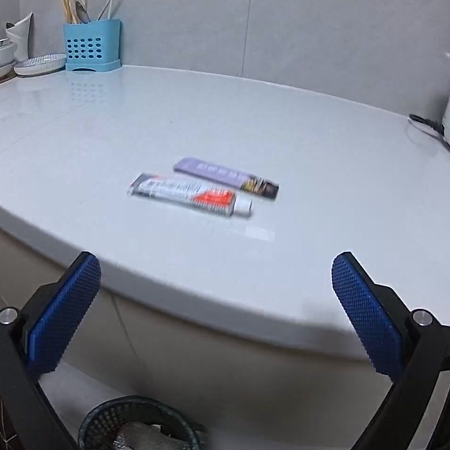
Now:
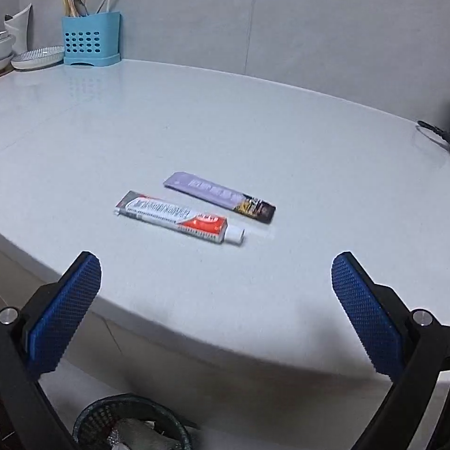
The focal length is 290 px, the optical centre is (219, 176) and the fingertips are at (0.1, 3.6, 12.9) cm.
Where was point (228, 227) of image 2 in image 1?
[237, 200]
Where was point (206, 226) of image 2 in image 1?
[216, 199]
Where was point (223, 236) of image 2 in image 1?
[232, 208]
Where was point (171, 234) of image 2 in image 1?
[183, 209]
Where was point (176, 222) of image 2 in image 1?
[188, 197]
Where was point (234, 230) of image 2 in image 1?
[243, 202]
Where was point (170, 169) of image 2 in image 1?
[178, 156]
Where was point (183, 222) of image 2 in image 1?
[195, 197]
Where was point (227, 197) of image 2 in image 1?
[234, 177]
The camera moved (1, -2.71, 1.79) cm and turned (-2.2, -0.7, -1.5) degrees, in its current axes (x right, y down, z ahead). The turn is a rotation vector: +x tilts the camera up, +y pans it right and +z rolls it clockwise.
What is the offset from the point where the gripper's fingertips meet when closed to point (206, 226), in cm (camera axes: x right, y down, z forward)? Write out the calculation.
In image 1: (216, 199)
Lens distortion: small
Corrected for the turn = (216, 199) rotated by (2.2, 0.7, 1.5) degrees = (219, 188)
Shift in y = 188 - 226 = -38 px
Pixels from centre = 188 - 176 = 12 px
Depth = (focal length * move down - pixels from centre * move ahead) / shift = (290 * (-2.71) - 12 * 1.79) / (-38) = (-785.9 - 21.48) / (-38) = -807.38 / (-38) = 21.2 cm
Right of the camera = (x - centre x) * depth / focal length = (206 - 219) * 21.2 / 290 = -1.0 cm
Down from the camera = (y - centre y) * depth / focal length = (226 - 176) * 21.2 / 290 = 3.7 cm
Offset = (right, down, depth) - fingertips = (-1.0, 3.7, 21.2) - (0.1, 3.6, 12.9) = (-1.1, 0.1, 8.3) cm
Would the fingertips close on that exact spot? no
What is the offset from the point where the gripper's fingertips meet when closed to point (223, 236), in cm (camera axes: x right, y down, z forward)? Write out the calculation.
In image 1: (232, 208)
Lens distortion: small
Corrected for the turn = (232, 208) rotated by (2.2, 0.7, 1.5) degrees = (235, 197)
Shift in y = 197 - 236 = -39 px
Pixels from centre = 197 - 176 = 21 px
Depth = (focal length * move down - pixels from centre * move ahead) / shift = (290 * (-2.71) - 21 * 1.79) / (-39) = (-785.9 - 37.59) / (-39) = -823.49 / (-39) = 21.1 cm
Right of the camera = (x - centre x) * depth / focal length = (223 - 219) * 21.1 / 290 = 0.3 cm
Down from the camera = (y - centre y) * depth / focal length = (236 - 176) * 21.1 / 290 = 4.4 cm
Offset = (right, down, depth) - fingertips = (0.3, 4.4, 21.1) - (0.1, 3.6, 12.9) = (0.2, 0.8, 8.2) cm
Would the fingertips close on that exact spot? no
